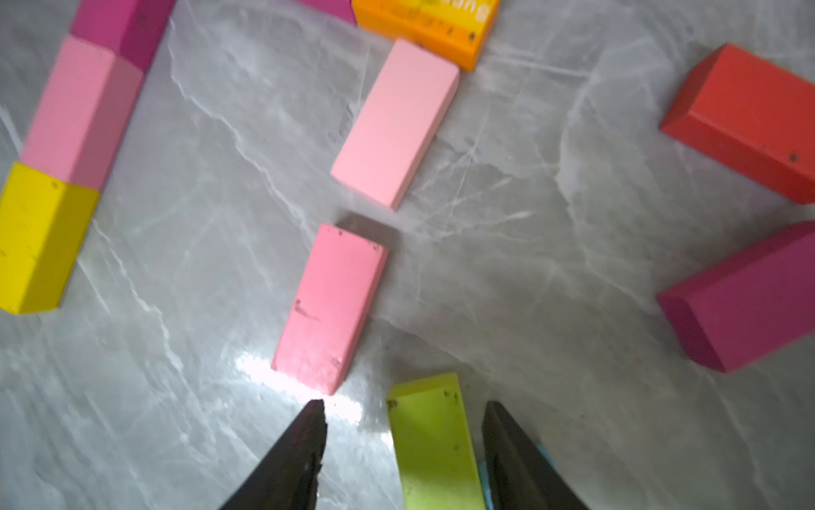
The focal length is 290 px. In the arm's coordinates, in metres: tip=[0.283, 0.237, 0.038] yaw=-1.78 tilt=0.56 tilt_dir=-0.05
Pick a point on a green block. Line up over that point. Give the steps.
Green block: at (434, 441)
Going straight down, the gripper lands at: (410, 398)
Offset right in the image ≈ 0.009 m
Offset up in the image ≈ -0.014 m
Image right, in the arm's axes = (cos(yaw), sin(yaw)) = (cos(-1.78), sin(-1.78)) = (-0.208, -0.978)
Image up, in the arm's axes = (-sin(yaw), cos(yaw)) = (0.978, -0.208)
Move = offset right × image right + offset up × image up = 0.009 × (-0.208, -0.978) + (-0.014) × (0.978, -0.208) = (-0.016, -0.006) m
Target = tip + move = (0.283, 0.237) + (-0.016, -0.006) = (0.267, 0.231) m
Length of the move = √((-0.016)² + (-0.006)²) = 0.017 m
Lined up before the move (within 0.02 m)? 0.017 < 0.02, so yes
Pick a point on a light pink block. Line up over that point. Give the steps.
Light pink block: at (394, 121)
Going straight down, the gripper lands at: (410, 398)
Offset right in the image ≈ -0.007 m
Offset up in the image ≈ 0.103 m
Image right, in the arm's axes = (cos(yaw), sin(yaw)) = (cos(-1.78), sin(-1.78)) = (-0.208, -0.978)
Image up, in the arm's axes = (-sin(yaw), cos(yaw)) = (0.978, -0.208)
Move = offset right × image right + offset up × image up = -0.007 × (-0.208, -0.978) + 0.103 × (0.978, -0.208) = (0.102, -0.015) m
Target = tip + move = (0.283, 0.237) + (0.102, -0.015) = (0.385, 0.222) m
Length of the move = √(0.102² + (-0.015)²) = 0.103 m
Lined up before the move (within 0.02 m)? 0.103 ≥ 0.02, so no
